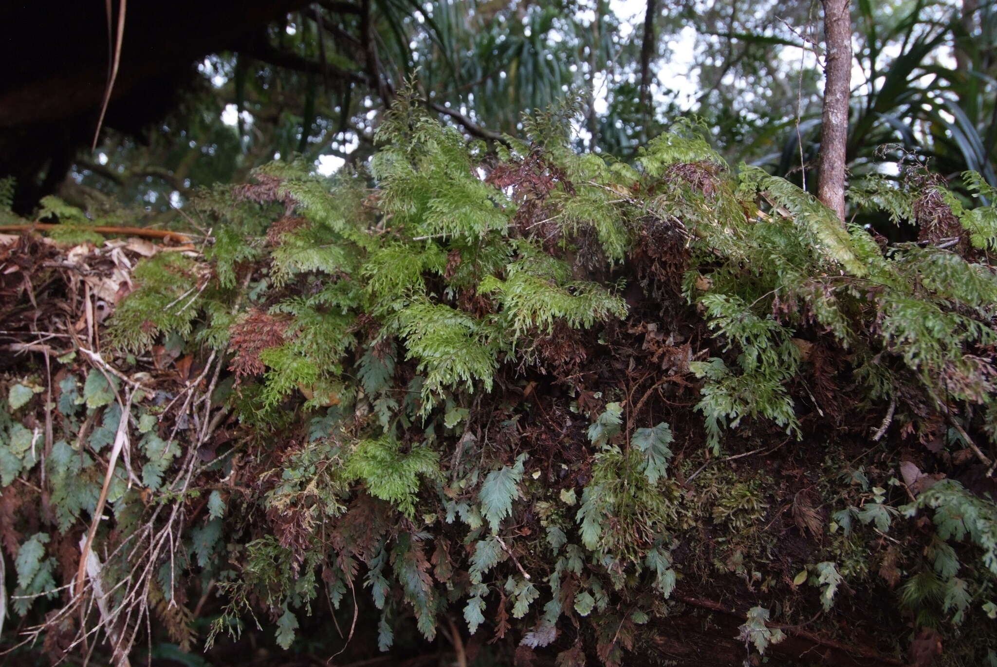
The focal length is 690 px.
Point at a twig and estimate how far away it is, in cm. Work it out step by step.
Position in the image: (105, 489)
Endpoints: (75, 594), (133, 393)
Size in pixels = √((133 - 75)² + (594 - 393)²) = 209 px
Real size ≈ 17.7 cm
Distance = focal length × real size / size in pixels = 690 × 17.7 / 209 = 58.4 cm
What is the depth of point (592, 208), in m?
0.474
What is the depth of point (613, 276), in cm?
51.4
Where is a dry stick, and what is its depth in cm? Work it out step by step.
Position in the image: (798, 633)
Endpoints: (678, 597), (905, 663)
Size in pixels = √((905 - 678)² + (663 - 597)²) = 236 px
Real size ≈ 15.2 cm
Distance = focal length × real size / size in pixels = 690 × 15.2 / 236 = 44.4 cm
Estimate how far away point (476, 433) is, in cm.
49.9
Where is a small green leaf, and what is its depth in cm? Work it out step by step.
Position in the image: (501, 491)
Endpoints: (491, 530), (521, 453)
Size in pixels = √((521 - 491)² + (530 - 453)²) = 83 px
Real size ≈ 5.7 cm
Distance = focal length × real size / size in pixels = 690 × 5.7 / 83 = 47.4 cm
